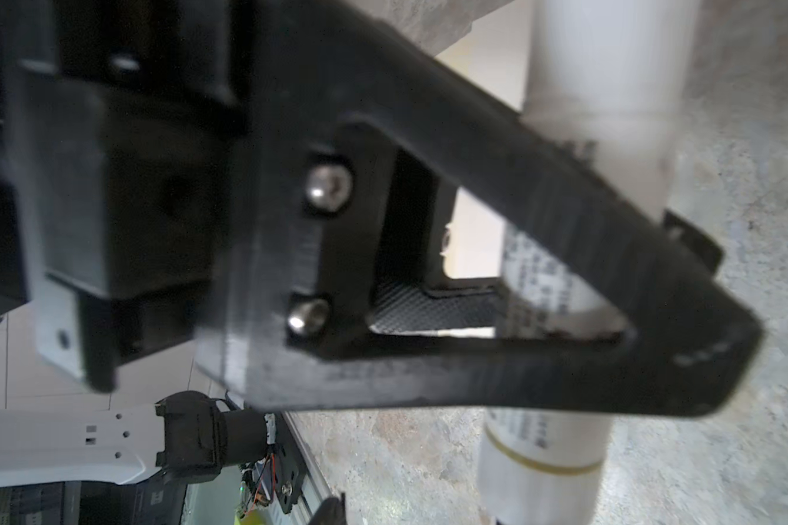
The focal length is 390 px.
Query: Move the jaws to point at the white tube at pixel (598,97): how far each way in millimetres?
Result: right 28, up 86
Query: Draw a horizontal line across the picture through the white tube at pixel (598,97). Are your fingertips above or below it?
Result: below
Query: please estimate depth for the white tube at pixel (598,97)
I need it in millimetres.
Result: 56
